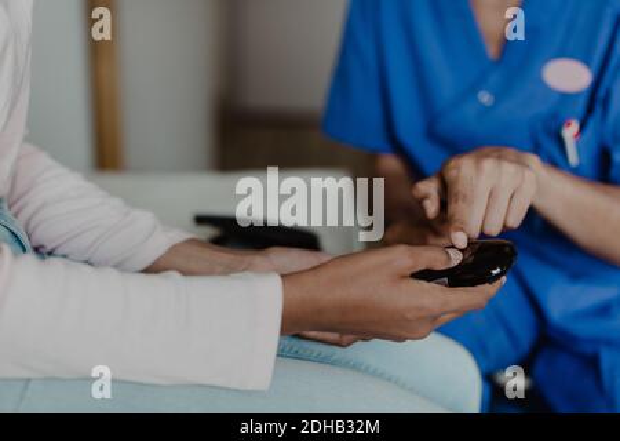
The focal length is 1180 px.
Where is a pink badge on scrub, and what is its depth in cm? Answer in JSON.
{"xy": [566, 75], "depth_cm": 130.5}
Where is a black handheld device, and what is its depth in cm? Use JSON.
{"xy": [476, 265], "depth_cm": 102.9}
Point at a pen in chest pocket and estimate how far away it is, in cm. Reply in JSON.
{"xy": [572, 141], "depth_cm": 129.2}
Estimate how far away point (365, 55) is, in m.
1.460
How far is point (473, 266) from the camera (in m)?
1.027
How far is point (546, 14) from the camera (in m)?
1.307
